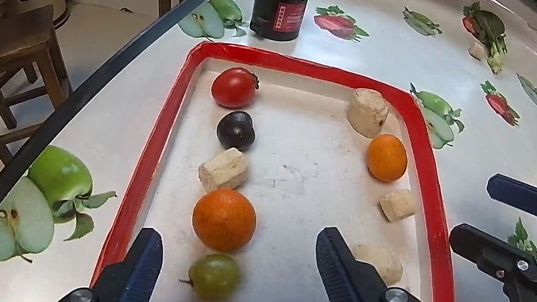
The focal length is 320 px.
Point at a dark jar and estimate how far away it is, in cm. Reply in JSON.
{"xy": [281, 13], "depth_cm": 30.6}
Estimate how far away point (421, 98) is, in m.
0.310
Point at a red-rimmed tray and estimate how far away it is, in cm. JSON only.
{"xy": [425, 144], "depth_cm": 23.1}
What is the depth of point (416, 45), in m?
0.386
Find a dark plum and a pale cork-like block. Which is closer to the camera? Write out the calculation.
Dark plum: pixel (235, 130), depth ≈ 21.6 cm
Pale cork-like block: pixel (222, 168), depth ≈ 19.4 cm
Depths: 19.4 < 21.6
Closer to the camera: pale cork-like block
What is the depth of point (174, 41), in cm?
28.1
